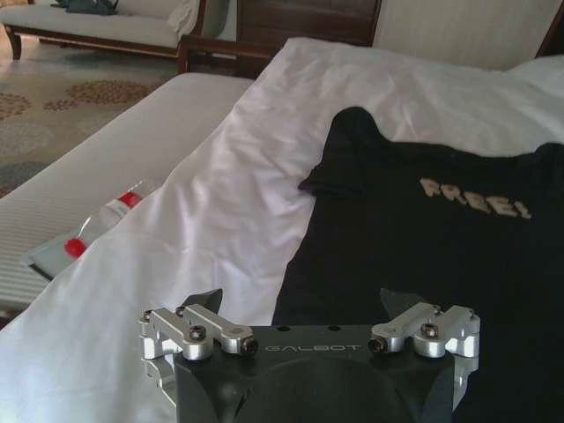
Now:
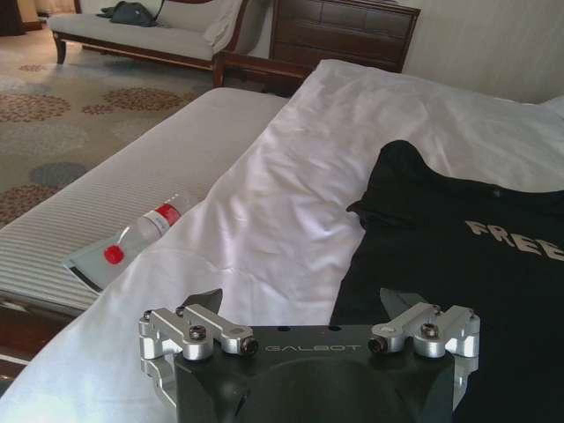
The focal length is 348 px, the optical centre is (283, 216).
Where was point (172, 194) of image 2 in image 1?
[136, 181]
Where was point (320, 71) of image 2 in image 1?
[286, 50]
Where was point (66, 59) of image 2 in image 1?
[22, 54]
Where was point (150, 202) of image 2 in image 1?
[113, 191]
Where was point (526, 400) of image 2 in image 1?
[491, 353]
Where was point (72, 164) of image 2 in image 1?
[37, 163]
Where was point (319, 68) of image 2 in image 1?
[286, 47]
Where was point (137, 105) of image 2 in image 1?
[103, 98]
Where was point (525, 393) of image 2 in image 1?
[490, 346]
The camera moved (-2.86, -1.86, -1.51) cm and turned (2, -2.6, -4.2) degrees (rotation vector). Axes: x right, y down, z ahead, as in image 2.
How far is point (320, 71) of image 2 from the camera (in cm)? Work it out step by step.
Same point in image 1: (286, 50)
Lens distortion: small
Corrected for the turn = (286, 50) rotated by (-2, 2.6, 4.2) degrees = (313, 66)
Shift in x = 313 - 320 = -7 px, too small to triangulate
Depth by eye ≈ 142.0 cm
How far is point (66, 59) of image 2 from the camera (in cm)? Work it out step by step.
Same point in image 1: (22, 54)
Lens distortion: small
Corrected for the turn = (22, 54) rotated by (-2, 2.6, 4.2) degrees = (61, 56)
Shift in x = 61 - 66 = -5 px, too small to triangulate
Depth by eye ≈ 324.7 cm
